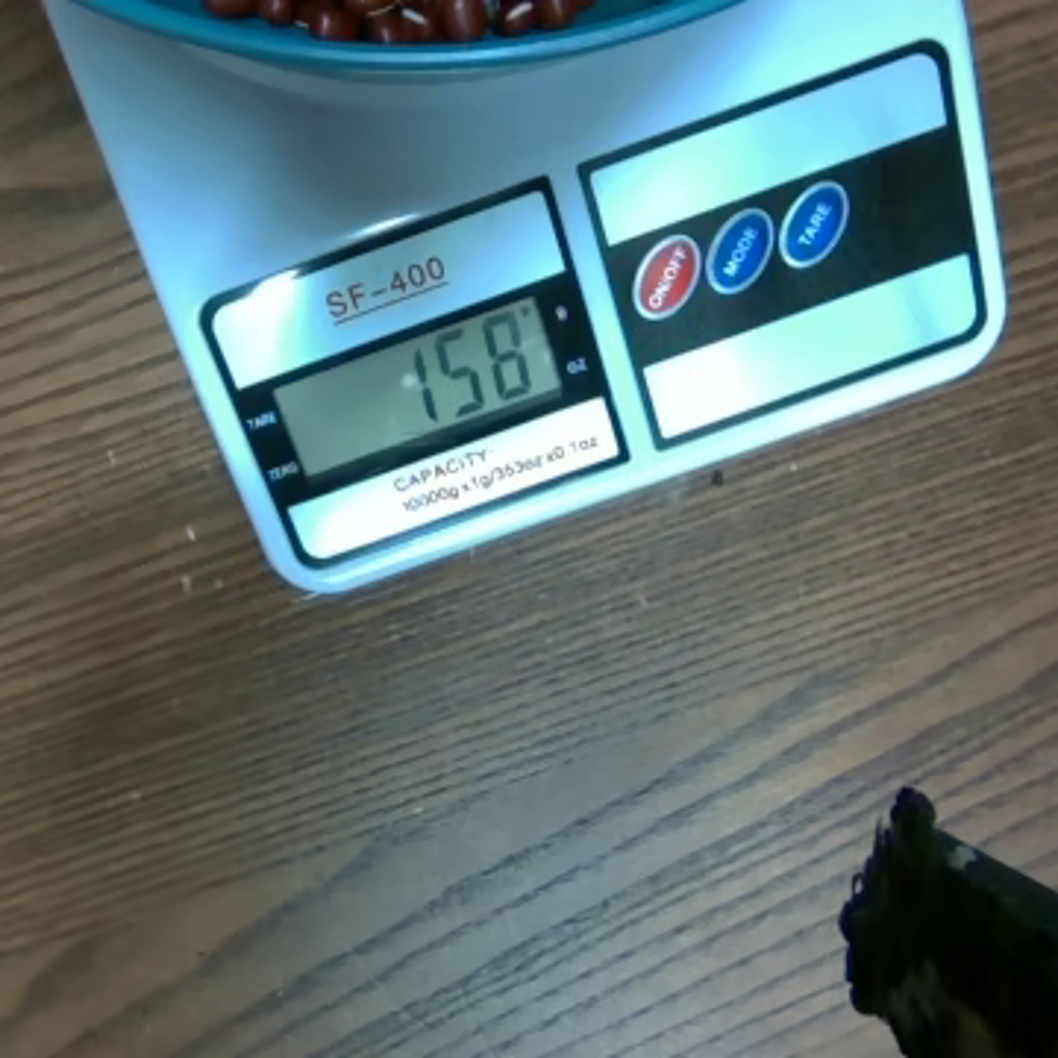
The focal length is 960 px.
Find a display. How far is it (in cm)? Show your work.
Position in the image: (471, 368)
Edge pixels: (288, 430), (548, 344)
Apparent size = sqrt((548 - 288)^2 + (430 - 344)^2) = 274 px
Real size ≈ 5.2 cm
Depth = focal length * real size / apparent size = 960 * 5.2 / 274 = 18.2 cm
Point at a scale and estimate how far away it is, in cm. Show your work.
Position in the image: (536, 280)
Edge pixels: (160, 295), (1003, 295)
Apparent size = 1003 - 160 = 843 px
Real size ≈ 15.9 cm
Depth = focal length * real size / apparent size = 960 * 15.9 / 843 = 18.1 cm
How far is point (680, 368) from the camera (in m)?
0.18
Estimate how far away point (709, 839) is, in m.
0.22
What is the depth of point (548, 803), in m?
0.22
